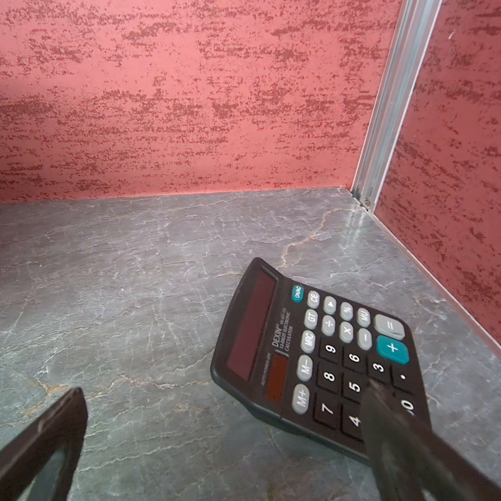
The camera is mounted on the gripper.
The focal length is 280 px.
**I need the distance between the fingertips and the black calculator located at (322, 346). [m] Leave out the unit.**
0.140

